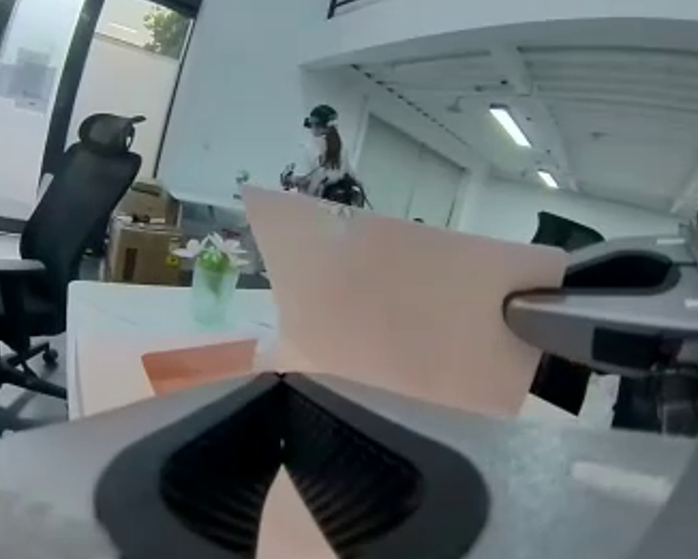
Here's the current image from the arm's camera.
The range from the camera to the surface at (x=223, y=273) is 0.49 metres.
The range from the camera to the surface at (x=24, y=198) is 1.76 metres.
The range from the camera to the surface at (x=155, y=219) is 2.09 metres.
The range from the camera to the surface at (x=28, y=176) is 1.72 metres.
